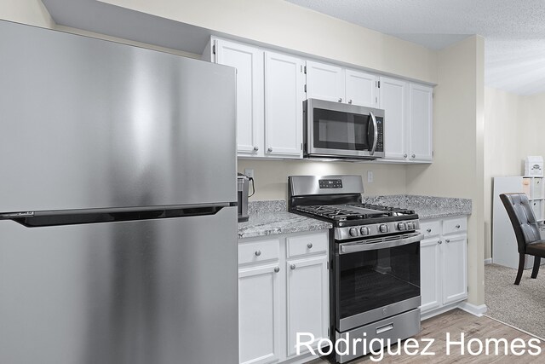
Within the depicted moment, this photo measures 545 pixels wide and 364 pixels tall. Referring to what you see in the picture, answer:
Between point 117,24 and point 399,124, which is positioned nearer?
point 117,24

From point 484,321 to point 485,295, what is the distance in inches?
25.6

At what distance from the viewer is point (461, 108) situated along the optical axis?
2678mm

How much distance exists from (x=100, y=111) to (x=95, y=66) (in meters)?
0.16

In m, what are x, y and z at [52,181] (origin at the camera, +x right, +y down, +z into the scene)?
(-0.76, 0.00, 0.99)

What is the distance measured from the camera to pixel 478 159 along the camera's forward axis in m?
2.58

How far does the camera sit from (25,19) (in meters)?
1.48

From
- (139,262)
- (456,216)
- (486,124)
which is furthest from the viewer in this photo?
(486,124)

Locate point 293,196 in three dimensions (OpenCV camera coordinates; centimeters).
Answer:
(18, 12, 243)

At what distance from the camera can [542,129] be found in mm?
4297

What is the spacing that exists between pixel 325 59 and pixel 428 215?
59.5 inches

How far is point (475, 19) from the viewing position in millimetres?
2322

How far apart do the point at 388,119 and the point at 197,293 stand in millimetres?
2269

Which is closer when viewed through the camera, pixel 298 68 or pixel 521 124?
pixel 298 68

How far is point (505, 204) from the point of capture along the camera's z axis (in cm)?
327

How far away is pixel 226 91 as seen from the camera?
130 cm

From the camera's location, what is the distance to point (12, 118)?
3.07 feet

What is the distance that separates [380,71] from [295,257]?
1.82m

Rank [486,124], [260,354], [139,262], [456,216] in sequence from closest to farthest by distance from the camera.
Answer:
[139,262] < [260,354] < [456,216] < [486,124]

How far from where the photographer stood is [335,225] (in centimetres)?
186

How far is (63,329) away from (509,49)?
406 cm

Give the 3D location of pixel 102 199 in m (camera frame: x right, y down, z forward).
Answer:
(-0.62, 0.07, 1.05)

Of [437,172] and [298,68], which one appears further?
[437,172]
